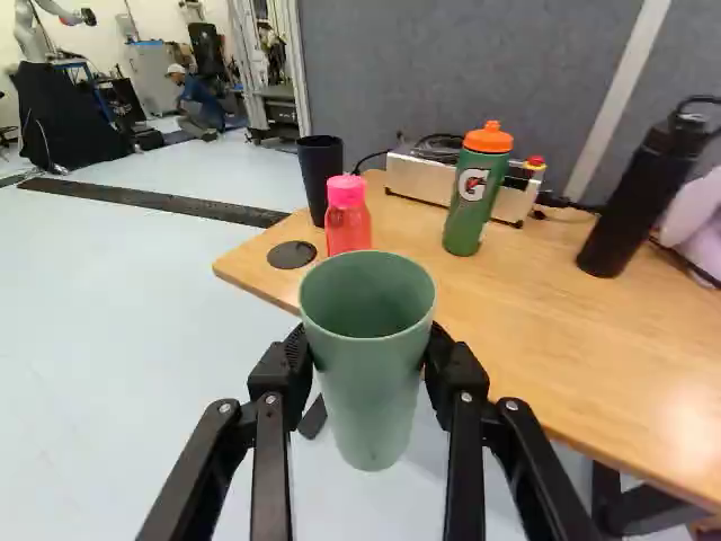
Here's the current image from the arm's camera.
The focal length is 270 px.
At what distance from the camera does the green bottle at (474, 196) appear, in mm?
Answer:
~425mm.
For pixel (77, 218) and the dark disc at (292, 255), which is farther from the camera?
Answer:
Pixel (77, 218).
The green cup at (370, 395) vs the pink bottle at (348, 220): is the first one farther from the camera?
Answer:
No.
Could you figure out which of the wooden table at (540, 372) and pixel (273, 317) is farther away?
Answer:
Pixel (273, 317).
Which of the two, pixel (157, 108) or the black bottle at (642, 201), is further from the camera?
Answer:
Pixel (157, 108).
If I'm looking through this camera, how far away is pixel (454, 513), in mm?
Answer:
~80mm.
